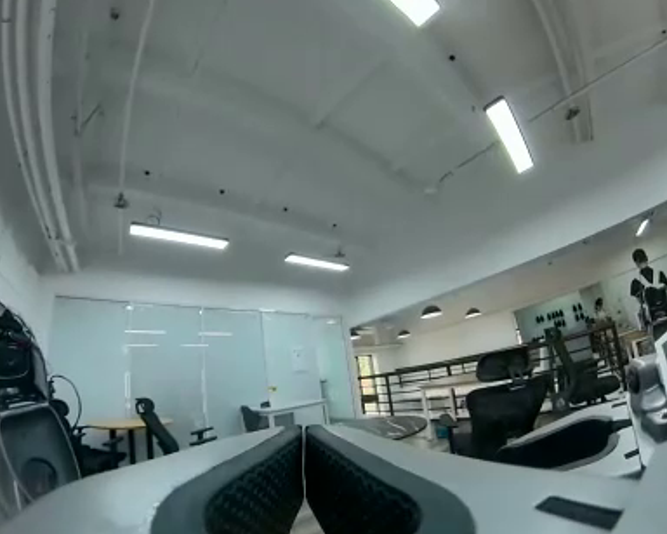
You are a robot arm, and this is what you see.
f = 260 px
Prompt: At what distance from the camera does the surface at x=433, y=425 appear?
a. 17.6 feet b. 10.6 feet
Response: b. 10.6 feet

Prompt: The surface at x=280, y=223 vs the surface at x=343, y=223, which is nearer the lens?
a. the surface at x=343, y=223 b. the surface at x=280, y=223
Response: b. the surface at x=280, y=223

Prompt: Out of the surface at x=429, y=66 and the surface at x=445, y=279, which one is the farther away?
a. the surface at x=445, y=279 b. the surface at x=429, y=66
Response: a. the surface at x=445, y=279

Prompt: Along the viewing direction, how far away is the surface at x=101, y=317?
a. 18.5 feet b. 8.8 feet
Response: b. 8.8 feet

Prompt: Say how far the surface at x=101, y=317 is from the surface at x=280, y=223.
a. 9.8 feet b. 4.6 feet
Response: a. 9.8 feet

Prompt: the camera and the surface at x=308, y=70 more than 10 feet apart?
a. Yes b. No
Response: b. No

